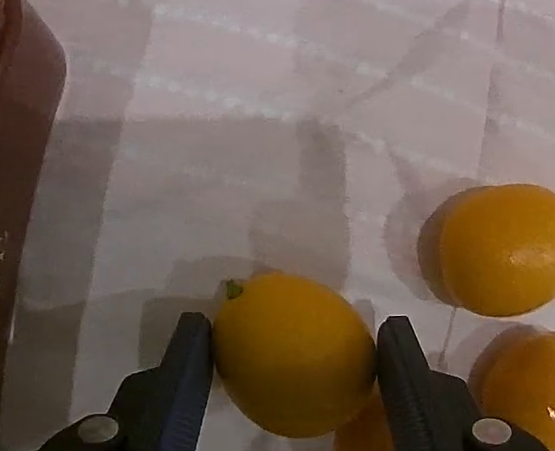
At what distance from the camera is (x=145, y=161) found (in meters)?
0.137

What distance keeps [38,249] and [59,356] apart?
3.0 cm

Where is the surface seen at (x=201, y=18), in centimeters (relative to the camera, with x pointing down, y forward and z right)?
(-5.7, 13.8, -2.1)

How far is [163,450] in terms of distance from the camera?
0.256 feet

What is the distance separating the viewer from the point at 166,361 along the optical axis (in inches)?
3.91

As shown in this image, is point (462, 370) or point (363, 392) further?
point (462, 370)

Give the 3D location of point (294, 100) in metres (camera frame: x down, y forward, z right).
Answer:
(-0.034, 0.142, 0.005)

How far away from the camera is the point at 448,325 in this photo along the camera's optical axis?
0.150m

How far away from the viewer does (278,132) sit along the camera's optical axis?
142mm

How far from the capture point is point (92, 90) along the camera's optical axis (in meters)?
0.135

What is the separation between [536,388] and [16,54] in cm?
15.0

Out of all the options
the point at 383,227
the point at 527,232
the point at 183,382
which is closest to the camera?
the point at 183,382

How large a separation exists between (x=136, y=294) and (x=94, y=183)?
3.1 centimetres

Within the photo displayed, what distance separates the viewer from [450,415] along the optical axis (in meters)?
0.083

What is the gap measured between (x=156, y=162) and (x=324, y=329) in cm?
6.3

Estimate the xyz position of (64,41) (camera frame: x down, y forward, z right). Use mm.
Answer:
(-50, 133, -59)

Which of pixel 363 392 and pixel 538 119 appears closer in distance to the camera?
pixel 363 392

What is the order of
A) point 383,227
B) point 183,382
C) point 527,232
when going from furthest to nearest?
point 383,227 → point 527,232 → point 183,382

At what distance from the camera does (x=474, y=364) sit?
0.498ft

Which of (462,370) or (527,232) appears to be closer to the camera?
(527,232)

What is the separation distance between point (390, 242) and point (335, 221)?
0.057 ft

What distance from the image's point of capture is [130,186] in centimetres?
13.7
